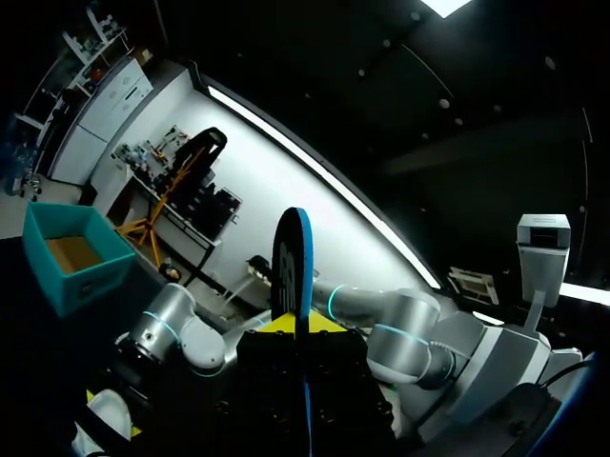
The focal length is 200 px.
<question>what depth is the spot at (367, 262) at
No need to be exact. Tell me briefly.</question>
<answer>The depth is 3.5 metres.</answer>
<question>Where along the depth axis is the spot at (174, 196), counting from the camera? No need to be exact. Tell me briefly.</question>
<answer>Around 2.2 metres.</answer>
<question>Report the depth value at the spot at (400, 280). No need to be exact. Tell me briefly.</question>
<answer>I'd say 3.8 metres.</answer>
